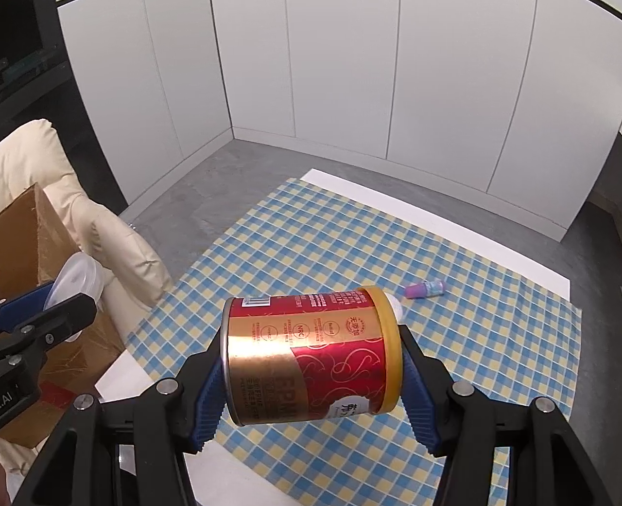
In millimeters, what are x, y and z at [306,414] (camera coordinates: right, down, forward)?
(-2, 58, 96)

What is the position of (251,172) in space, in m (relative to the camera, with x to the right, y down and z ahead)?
(-0.289, -0.391, 1.399)

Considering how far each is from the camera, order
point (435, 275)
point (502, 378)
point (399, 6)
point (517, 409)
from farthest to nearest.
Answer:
point (399, 6), point (435, 275), point (502, 378), point (517, 409)

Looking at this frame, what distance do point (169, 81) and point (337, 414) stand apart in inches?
56.90

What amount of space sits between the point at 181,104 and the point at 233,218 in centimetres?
63.9

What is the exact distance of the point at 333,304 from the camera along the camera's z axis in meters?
0.109

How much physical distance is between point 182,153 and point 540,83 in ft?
5.236

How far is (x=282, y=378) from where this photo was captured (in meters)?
0.092

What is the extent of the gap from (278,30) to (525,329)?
53.04 inches

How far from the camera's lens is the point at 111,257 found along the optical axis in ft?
1.365

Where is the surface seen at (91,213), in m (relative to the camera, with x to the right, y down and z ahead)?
(-0.396, -0.071, 0.429)

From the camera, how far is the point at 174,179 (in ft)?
4.493

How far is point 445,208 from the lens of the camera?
1.187 metres

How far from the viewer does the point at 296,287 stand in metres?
0.407

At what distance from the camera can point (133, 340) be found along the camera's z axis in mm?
355

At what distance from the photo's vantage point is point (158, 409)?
0.211ft

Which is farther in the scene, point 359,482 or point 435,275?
point 435,275

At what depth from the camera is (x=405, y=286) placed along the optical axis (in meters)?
0.402

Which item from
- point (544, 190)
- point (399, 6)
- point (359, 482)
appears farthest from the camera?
point (544, 190)

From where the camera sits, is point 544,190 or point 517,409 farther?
point 544,190

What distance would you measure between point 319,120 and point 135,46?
35.72 inches

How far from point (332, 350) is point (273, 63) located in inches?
55.53

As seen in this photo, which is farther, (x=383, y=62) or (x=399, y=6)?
(x=383, y=62)
